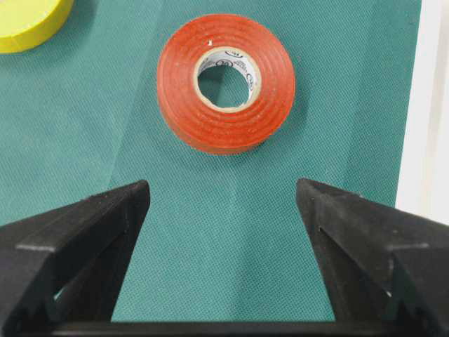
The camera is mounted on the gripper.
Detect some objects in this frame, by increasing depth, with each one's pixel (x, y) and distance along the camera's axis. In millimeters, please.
yellow round object: [25, 24]; 230 mm
red tape roll: [243, 43]; 244 mm

